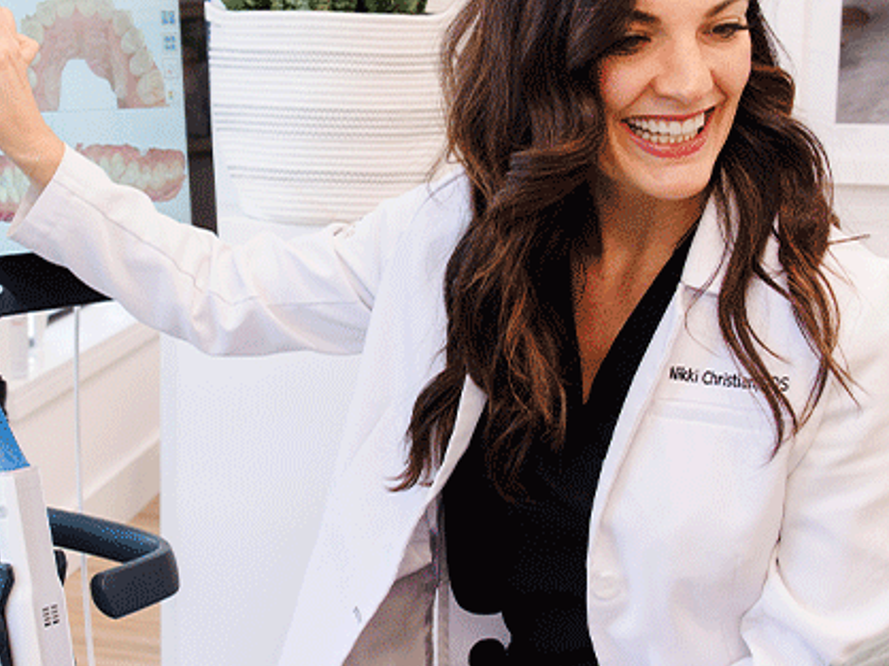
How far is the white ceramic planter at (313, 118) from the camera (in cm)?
190.6
